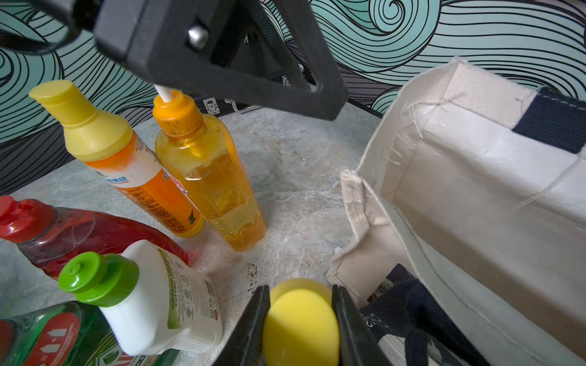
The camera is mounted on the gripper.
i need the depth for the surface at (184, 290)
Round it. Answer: 20 cm
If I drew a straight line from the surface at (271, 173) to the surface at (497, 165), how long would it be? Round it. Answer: 33 cm
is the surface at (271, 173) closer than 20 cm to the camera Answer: No
